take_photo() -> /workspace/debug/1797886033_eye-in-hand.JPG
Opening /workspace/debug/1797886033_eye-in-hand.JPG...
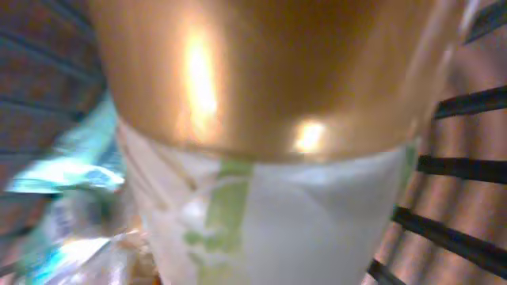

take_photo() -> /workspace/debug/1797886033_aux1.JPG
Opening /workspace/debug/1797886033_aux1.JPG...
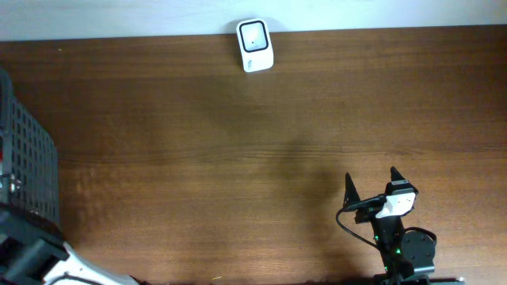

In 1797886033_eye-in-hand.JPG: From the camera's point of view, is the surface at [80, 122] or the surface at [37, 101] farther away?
the surface at [80, 122]
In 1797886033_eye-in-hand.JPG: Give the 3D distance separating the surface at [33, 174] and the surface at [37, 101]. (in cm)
6.1 centimeters
